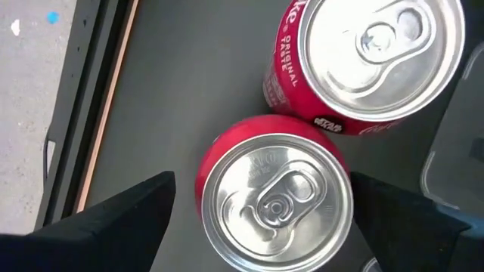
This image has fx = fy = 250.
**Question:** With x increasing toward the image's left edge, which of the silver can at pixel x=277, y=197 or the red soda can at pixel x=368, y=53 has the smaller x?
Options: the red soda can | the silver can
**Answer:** the red soda can

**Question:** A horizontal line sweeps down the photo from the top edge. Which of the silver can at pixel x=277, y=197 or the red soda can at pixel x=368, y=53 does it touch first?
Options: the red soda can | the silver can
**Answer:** the red soda can

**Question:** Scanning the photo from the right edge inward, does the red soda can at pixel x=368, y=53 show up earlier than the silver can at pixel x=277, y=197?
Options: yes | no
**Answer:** yes

